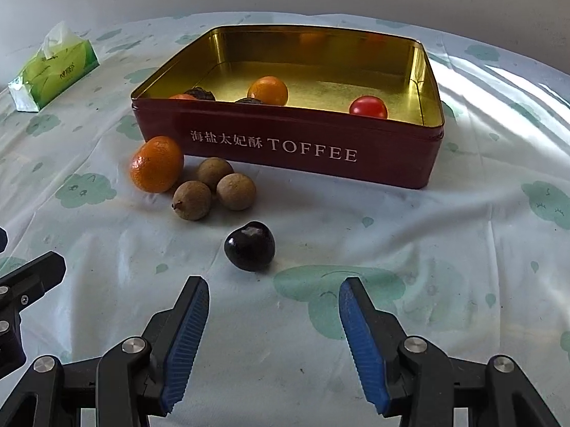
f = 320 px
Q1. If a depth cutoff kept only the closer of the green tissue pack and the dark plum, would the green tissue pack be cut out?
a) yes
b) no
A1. a) yes

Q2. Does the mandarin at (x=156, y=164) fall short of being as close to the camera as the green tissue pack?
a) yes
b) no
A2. b) no

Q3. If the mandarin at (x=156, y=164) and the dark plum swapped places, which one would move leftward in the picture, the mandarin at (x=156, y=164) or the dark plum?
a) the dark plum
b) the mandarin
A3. a) the dark plum

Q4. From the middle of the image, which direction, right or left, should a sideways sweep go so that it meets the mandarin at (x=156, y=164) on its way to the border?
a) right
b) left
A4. b) left

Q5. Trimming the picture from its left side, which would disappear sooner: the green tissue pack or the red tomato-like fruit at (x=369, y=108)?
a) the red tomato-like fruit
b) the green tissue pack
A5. b) the green tissue pack

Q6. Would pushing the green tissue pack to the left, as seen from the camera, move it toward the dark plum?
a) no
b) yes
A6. a) no

